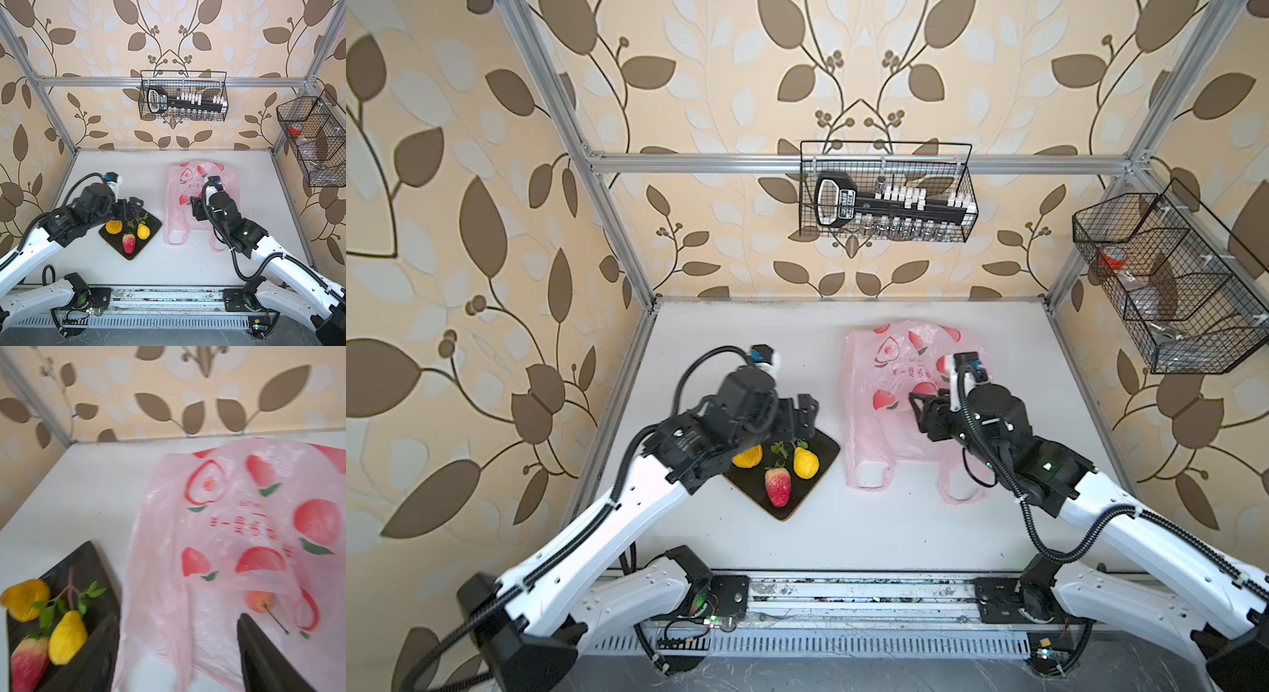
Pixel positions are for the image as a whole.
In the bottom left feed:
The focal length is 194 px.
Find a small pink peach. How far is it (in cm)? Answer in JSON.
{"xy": [258, 600], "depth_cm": 26.4}
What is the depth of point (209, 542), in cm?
27.5
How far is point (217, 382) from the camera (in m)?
0.469
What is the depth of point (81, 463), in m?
0.659
